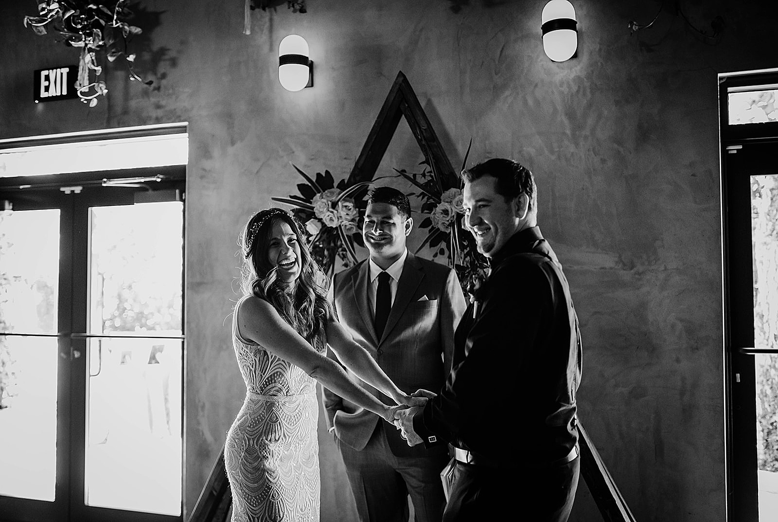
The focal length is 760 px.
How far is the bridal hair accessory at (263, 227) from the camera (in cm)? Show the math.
Edges: (242, 252), (302, 225)
True span: about 19.8 cm
Span in the image = sqrt((302 - 242)^2 + (252 - 225)^2) = 66 px
Depth = focal length * true span / span in the image = 760 * 19.8 / 66 = 228.0 cm
